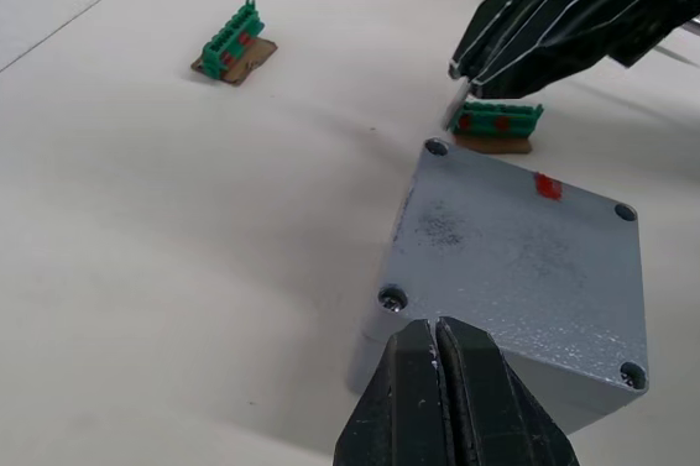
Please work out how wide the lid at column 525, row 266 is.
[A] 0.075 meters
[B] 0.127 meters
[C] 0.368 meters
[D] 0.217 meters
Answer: A
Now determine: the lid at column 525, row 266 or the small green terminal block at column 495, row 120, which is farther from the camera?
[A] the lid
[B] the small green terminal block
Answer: B
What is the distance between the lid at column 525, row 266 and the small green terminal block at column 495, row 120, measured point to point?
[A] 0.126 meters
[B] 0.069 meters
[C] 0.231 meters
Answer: A
